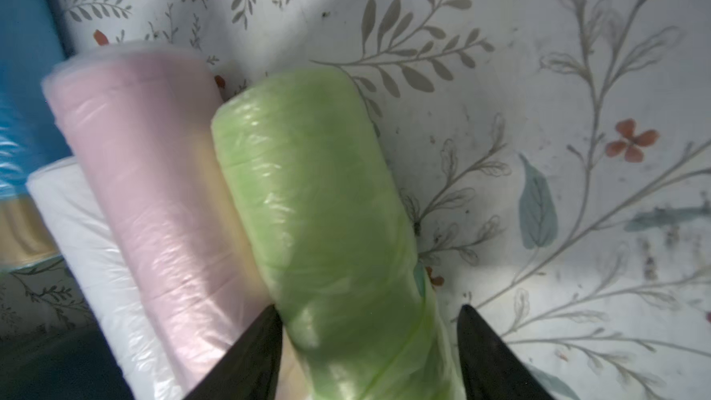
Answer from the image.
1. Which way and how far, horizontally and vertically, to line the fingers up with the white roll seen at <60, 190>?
Just 0.118 meters left and 0.035 meters up.
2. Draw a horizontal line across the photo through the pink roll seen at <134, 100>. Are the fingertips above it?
No.
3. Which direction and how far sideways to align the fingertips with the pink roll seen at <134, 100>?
About 0.074 meters left.
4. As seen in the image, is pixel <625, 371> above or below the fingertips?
In the image, pixel <625, 371> is below the fingertips.
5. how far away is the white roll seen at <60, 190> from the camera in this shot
0.101 meters, roughly.
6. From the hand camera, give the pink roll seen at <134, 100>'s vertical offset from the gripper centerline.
Estimate: 0.068 meters up.
